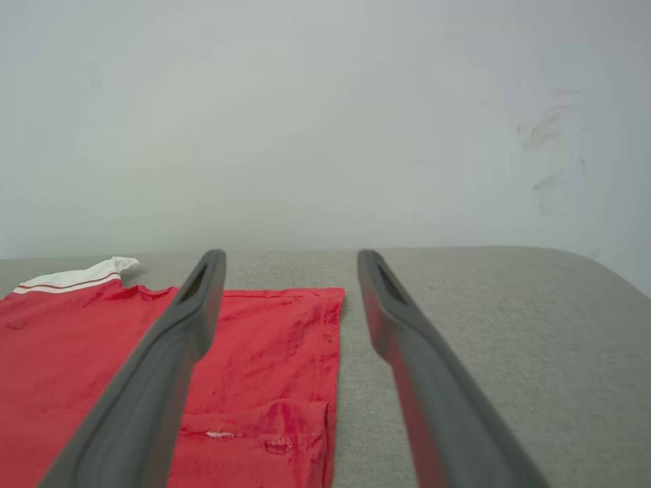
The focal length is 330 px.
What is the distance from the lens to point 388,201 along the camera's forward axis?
0.609 metres

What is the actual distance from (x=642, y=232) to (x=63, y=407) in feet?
2.857

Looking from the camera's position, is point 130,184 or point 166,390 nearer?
point 166,390

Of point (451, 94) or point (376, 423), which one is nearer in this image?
point (376, 423)

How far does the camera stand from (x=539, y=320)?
0.325m

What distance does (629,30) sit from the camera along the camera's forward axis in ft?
1.595

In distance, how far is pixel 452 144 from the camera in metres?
0.562

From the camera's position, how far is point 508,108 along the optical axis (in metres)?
0.536

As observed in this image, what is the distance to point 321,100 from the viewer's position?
0.532m

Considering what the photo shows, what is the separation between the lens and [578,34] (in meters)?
0.490

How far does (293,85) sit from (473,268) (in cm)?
37.7

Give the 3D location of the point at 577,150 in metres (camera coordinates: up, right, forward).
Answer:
(0.151, 0.401, 0.563)

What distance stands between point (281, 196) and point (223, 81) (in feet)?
0.706

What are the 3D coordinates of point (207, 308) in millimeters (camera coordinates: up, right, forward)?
(-16, -30, 81)

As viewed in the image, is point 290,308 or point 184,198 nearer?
point 290,308

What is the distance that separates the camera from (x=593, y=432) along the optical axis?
0.750 ft

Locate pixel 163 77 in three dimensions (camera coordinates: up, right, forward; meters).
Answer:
(0.279, -0.269, 0.517)

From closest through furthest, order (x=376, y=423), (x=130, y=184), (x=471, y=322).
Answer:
(x=376, y=423), (x=471, y=322), (x=130, y=184)

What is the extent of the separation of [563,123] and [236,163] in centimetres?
53.2

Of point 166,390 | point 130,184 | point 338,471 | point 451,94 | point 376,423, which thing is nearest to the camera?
point 166,390

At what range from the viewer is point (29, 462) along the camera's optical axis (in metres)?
0.188

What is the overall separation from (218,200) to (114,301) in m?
0.298

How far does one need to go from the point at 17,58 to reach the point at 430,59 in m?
0.702
